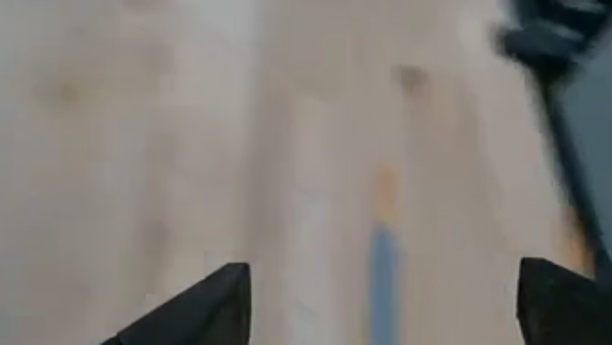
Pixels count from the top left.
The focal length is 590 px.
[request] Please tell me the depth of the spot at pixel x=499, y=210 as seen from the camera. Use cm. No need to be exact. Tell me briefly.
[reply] That's 33 centimetres.
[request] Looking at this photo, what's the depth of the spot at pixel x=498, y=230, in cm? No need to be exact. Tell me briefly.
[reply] The spot at pixel x=498, y=230 sits about 32 centimetres away.
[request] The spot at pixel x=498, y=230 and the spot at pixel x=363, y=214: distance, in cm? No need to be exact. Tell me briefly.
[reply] Best guess: 8 centimetres.
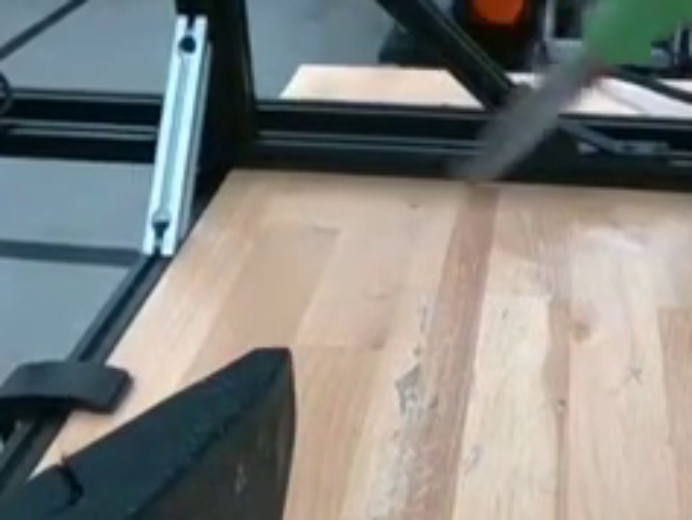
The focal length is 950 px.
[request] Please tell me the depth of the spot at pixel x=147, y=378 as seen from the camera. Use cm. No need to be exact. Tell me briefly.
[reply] That's 48 centimetres.
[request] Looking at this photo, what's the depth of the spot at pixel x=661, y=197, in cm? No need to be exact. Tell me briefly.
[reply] The spot at pixel x=661, y=197 sits about 59 centimetres away.
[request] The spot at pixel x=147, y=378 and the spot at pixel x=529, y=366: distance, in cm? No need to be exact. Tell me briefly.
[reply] Best guess: 19 centimetres.
